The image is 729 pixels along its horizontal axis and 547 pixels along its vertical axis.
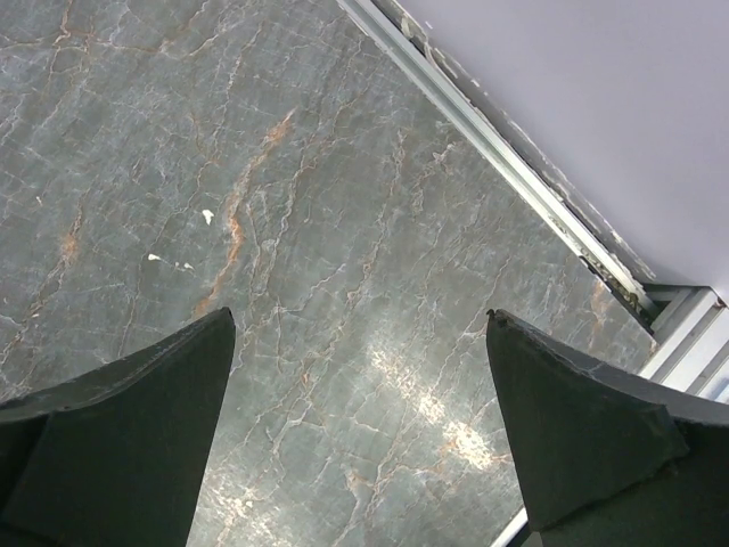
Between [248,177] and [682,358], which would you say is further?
[682,358]

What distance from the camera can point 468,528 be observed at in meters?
0.328

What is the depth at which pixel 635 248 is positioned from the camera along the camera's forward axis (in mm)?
400

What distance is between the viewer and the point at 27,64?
30.8 cm

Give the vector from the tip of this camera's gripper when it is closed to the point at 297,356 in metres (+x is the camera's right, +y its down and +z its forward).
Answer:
(-0.046, 0.041, 0.170)

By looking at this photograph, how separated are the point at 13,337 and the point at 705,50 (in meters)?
0.450

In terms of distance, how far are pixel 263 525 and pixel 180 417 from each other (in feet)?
0.820

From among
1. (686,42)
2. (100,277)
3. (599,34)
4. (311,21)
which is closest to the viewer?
(686,42)

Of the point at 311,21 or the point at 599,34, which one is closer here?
the point at 599,34

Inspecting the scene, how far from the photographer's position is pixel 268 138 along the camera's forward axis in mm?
326

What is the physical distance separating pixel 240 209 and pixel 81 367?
0.503 feet

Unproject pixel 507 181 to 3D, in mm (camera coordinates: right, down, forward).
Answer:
(112, -73, 348)

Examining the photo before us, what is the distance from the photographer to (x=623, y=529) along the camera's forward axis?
7.7 cm

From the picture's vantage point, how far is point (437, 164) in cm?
34.2

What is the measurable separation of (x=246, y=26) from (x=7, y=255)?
233 millimetres

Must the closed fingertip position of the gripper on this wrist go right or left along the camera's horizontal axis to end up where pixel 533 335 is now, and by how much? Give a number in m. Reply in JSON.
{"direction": "right", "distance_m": 0.047}

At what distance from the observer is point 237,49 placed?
0.327 meters

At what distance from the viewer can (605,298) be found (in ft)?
1.158

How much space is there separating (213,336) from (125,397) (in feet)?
0.157

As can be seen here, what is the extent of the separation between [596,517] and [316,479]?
266mm

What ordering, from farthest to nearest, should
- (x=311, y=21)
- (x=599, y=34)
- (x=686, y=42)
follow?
(x=311, y=21) → (x=599, y=34) → (x=686, y=42)

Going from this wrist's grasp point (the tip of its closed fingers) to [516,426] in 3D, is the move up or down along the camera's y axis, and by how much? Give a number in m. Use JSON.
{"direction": "down", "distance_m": 0.025}

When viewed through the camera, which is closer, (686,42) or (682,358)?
(686,42)

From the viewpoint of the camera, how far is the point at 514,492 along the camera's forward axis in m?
0.334

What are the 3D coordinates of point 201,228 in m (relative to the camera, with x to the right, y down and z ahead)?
(-0.116, -0.033, 0.316)

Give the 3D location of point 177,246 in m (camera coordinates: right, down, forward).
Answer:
(-0.132, -0.020, 0.314)

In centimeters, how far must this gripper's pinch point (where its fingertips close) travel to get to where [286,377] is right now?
18.6
